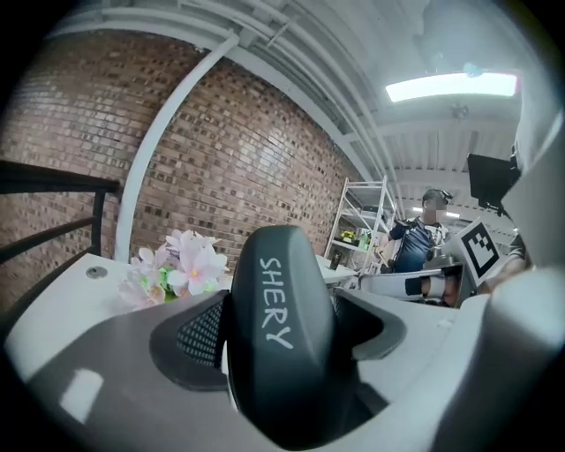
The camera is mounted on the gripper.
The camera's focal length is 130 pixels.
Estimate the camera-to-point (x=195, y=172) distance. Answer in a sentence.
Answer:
From where the picture was taken, point (x=195, y=172) is about 0.8 metres away.
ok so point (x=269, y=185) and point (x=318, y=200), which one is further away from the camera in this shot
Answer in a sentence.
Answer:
Given point (x=269, y=185) and point (x=318, y=200), the farther one from the lens is point (x=318, y=200).
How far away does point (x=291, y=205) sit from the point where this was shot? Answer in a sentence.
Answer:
Along the camera's viewing axis, point (x=291, y=205) is 1.4 metres out.
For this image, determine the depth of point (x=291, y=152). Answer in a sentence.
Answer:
The estimated depth of point (x=291, y=152) from the camera is 1.3 metres.
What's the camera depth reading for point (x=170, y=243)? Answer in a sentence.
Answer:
Point (x=170, y=243) appears at a camera distance of 0.2 metres.
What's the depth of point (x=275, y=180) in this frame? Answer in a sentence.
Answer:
Point (x=275, y=180) sits 1.2 metres from the camera.
